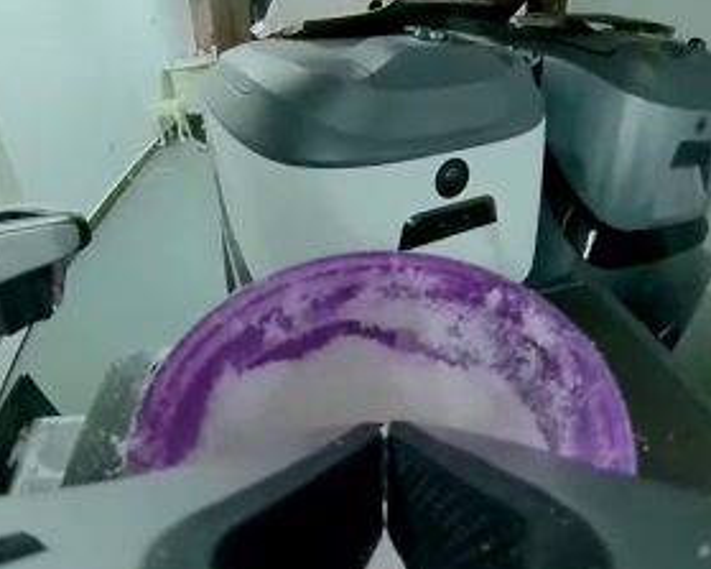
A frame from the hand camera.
farthest of the spot at (653, 62) and the tub at pixel (337, 327): the spot at (653, 62)
camera range to the spot at (676, 105): 0.578m
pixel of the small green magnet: not visible
